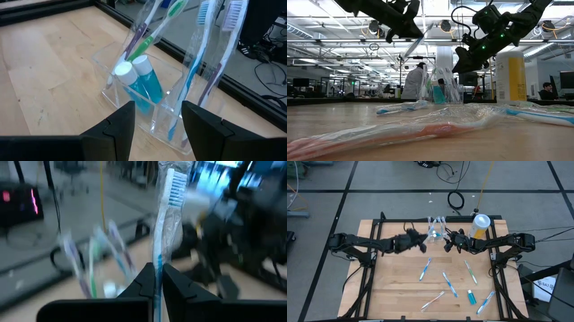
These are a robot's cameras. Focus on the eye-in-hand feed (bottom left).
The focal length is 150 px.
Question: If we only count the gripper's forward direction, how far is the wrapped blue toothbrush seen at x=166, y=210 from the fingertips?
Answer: Approximately 0.020m.

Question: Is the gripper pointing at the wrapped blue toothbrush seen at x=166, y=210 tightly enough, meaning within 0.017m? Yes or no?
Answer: No

